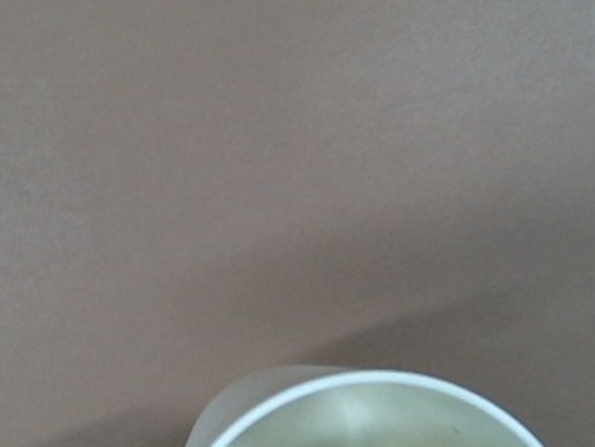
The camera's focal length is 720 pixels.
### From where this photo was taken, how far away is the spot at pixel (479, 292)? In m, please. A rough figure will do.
The spot at pixel (479, 292) sits about 0.28 m away.

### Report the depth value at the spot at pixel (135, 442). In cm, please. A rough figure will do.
Roughly 25 cm.

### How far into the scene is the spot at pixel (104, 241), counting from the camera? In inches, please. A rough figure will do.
The spot at pixel (104, 241) sits about 10 in away.

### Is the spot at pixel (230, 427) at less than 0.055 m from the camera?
No.

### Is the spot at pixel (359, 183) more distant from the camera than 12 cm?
Yes.

